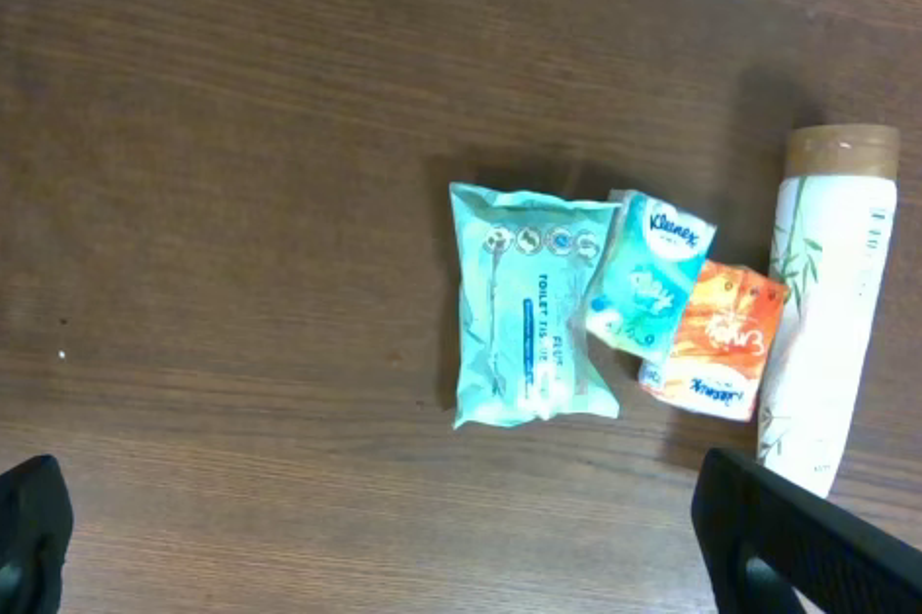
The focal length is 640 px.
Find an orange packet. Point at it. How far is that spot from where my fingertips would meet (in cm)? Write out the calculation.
Where the fingertips would meet: pixel (380, 488), depth ≈ 9.5 cm
Orange packet: pixel (721, 339), depth ≈ 32.4 cm
Forward = object depth − fingertip depth = 32.4 − 9.5 = 22.9 cm
Right of the fingertips ≈ 17.3 cm
Down from the fingertips ≈ 0.5 cm
Total distance = √(forward² + right² + down²) = √(22.9² + 17.3² + 0.5²) = 28.7 cm
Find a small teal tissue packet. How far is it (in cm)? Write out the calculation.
Position in the image: (643, 276)
Edge pixels: (613, 347), (668, 204)
Size in pixels = √((668 − 613)² + (347 − 204)²) = 153 px
True size ≈ 7.5 cm
Distance from the camera = focal length × true size / size in pixels = 640 × 7.5 / 153 = 31.4 cm
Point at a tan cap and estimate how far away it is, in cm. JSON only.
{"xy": [842, 151], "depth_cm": 30.8}
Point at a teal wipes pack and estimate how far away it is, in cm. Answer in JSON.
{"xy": [532, 329], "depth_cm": 31.0}
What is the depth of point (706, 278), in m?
0.324
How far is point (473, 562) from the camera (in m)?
0.340
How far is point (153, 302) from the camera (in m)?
0.317
